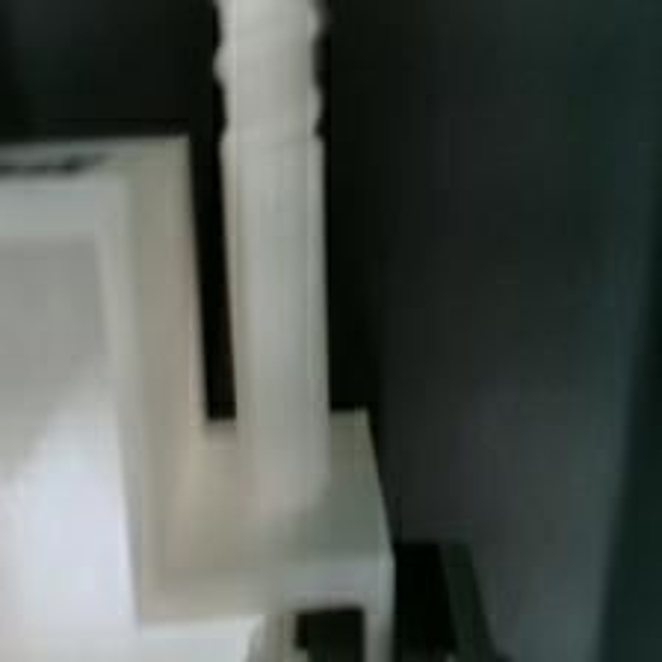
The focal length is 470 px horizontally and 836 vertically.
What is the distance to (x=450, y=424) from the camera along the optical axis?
81 mm

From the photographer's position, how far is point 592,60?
0.086 metres

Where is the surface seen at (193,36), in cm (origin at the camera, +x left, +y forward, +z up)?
(2.1, 7.0, 2.4)

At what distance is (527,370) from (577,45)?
3.5cm

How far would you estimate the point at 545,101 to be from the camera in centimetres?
8.6

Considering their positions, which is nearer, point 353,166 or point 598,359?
point 353,166

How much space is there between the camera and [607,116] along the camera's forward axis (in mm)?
88

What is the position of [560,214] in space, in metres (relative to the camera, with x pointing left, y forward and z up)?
(-0.040, 0.083, 0.011)

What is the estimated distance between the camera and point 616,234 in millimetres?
92

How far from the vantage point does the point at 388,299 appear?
0.078 meters

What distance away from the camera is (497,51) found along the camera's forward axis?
0.277ft

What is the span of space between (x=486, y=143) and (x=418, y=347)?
0.070 feet

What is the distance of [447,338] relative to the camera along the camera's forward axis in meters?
0.079

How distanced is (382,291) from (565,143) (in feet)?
0.132

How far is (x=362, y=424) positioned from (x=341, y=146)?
26 mm

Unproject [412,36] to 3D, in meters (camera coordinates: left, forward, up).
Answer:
(-0.012, 0.075, 0.026)

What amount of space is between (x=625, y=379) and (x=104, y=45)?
4.02 inches

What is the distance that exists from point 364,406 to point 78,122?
51 millimetres

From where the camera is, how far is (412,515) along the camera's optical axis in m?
0.084

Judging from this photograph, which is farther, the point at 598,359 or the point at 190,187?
the point at 598,359
